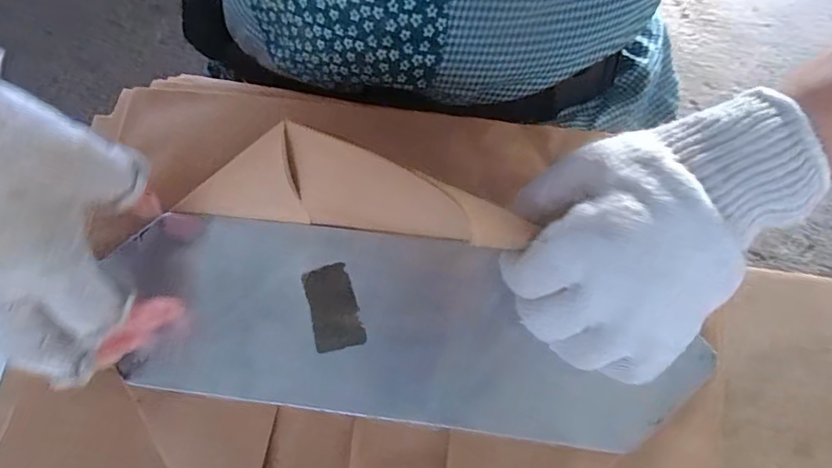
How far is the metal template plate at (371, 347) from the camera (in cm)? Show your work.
Opposite edges: (106, 273), (716, 359)
Physical size ≈ 32.8 cm
Apparent size = √((716 − 106)² + (359 − 273)²) = 616 px
Focal length ≈ 500 px
Depth = focal length × physical size ÷ apparent size = 500 × 32.8 ÷ 616 = 26.6 cm
